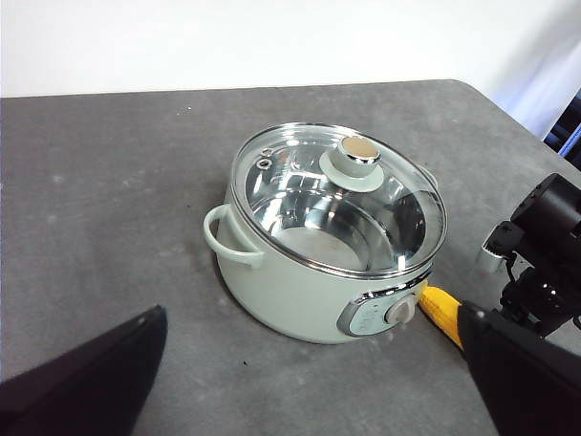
[INFO] depth to the lid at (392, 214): 54.1 centimeters
[INFO] the lid left/right of gripper: right
